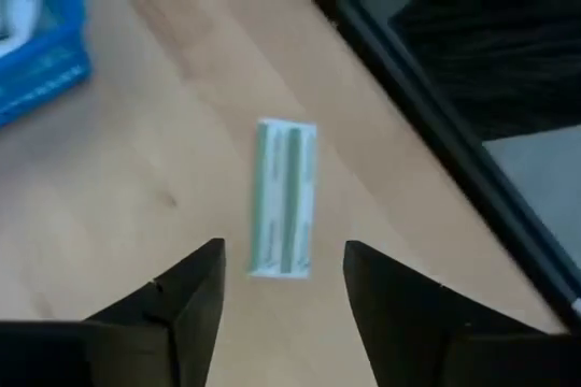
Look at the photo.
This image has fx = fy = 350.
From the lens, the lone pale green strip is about 21.9 centimetres away.
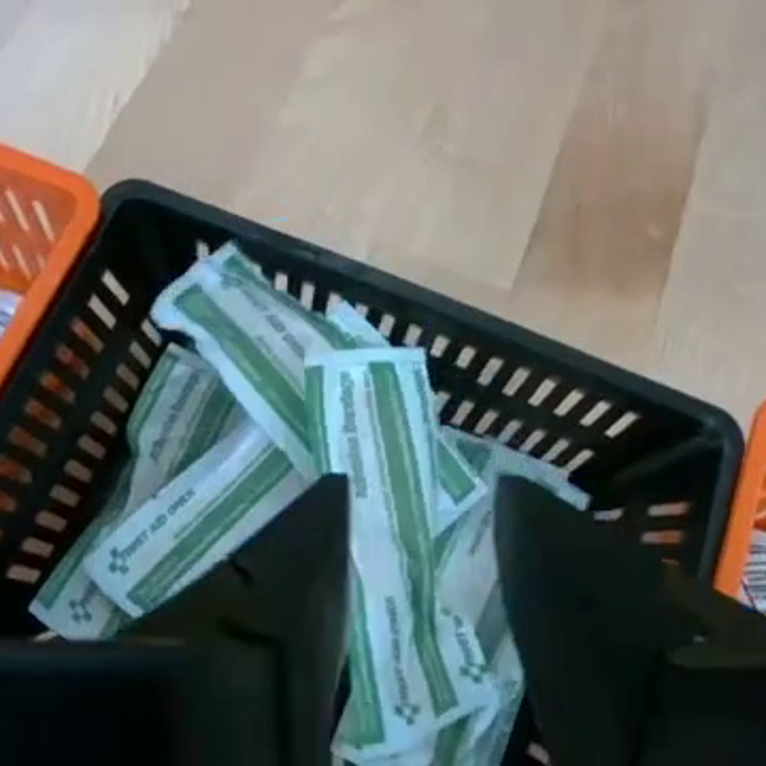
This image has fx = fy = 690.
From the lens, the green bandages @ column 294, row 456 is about 15.9 centimetres away.
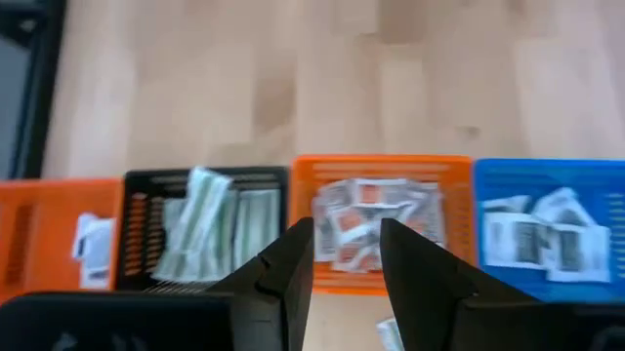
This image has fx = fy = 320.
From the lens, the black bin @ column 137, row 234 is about 28.6 centimetres away.
